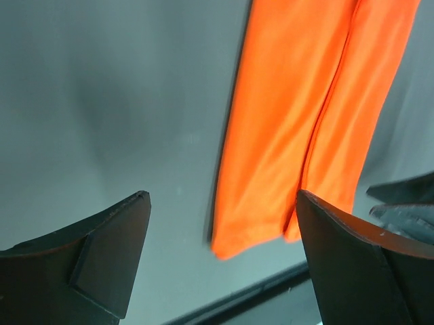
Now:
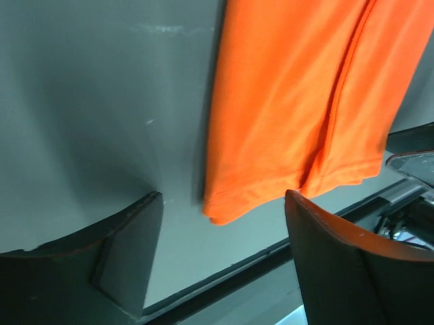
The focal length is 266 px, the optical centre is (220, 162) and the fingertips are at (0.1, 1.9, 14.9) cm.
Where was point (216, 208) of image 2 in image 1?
[221, 244]
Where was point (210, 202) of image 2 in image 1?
[216, 239]
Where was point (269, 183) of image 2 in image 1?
[260, 229]
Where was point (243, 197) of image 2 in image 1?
[241, 237]
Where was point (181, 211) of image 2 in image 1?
[193, 249]
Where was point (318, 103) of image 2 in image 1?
[293, 172]
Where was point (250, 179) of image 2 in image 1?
[247, 224]
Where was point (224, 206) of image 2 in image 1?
[227, 243]
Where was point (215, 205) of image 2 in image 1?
[220, 241]
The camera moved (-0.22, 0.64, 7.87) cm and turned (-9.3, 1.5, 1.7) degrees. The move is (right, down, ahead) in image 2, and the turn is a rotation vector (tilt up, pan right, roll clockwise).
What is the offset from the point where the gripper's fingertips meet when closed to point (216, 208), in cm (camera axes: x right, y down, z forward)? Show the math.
In image 1: (221, 244)
Lens distortion: small
With the camera's turn undone = (221, 244) rotated by (9.3, -1.5, -1.7) degrees = (216, 199)
Shift in y = 199 - 208 = -9 px, too small to triangulate
Estimated depth: about 16.6 cm
Right of the camera = (x - centre x) * depth / focal length = (216 - 220) * 16.6 / 266 = -0.2 cm
Down from the camera = (y - centre y) * depth / focal length = (208 - 162) * 16.6 / 266 = 2.9 cm
Offset = (right, down, depth) - fingertips = (-0.2, 2.9, 16.6) - (0.1, 1.9, 14.9) = (-0.3, 1.0, 1.7) cm
Would closing now pinch that exact spot? no
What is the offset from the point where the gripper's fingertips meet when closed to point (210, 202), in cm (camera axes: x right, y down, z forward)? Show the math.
In image 1: (216, 239)
Lens distortion: small
With the camera's turn undone = (216, 239) rotated by (9.3, -1.5, -1.7) degrees = (211, 194)
Shift in y = 194 - 202 = -8 px, too small to triangulate
Estimated depth: about 16.1 cm
Right of the camera = (x - centre x) * depth / focal length = (210 - 220) * 16.1 / 266 = -0.6 cm
Down from the camera = (y - centre y) * depth / focal length = (202 - 162) * 16.1 / 266 = 2.4 cm
Offset = (right, down, depth) - fingertips = (-0.6, 2.4, 16.1) - (0.1, 1.9, 14.9) = (-0.7, 0.5, 1.2) cm
Would closing now pinch that exact spot? maybe
